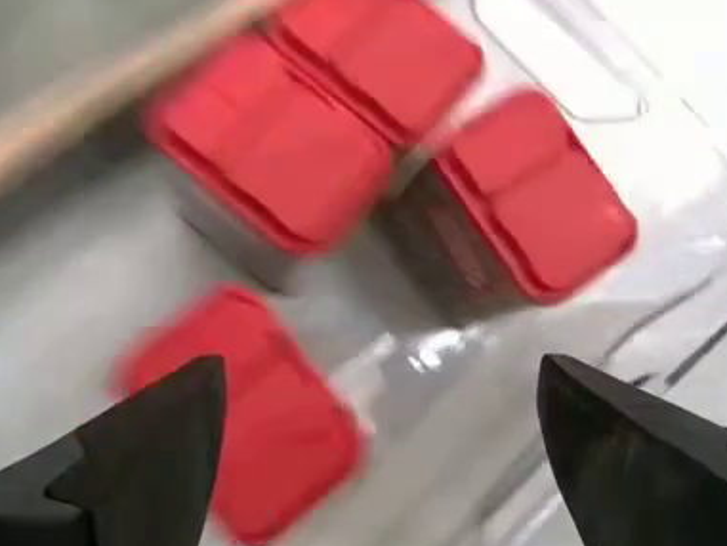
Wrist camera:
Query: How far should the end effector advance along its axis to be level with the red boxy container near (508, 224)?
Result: About 3.4 inches along the axis.
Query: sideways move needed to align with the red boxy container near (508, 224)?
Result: Roughly 1.7 inches right for the red boxy container near (508, 224).
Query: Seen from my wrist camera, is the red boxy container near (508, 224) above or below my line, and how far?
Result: 0.3 inches up relative to the gripper axis.
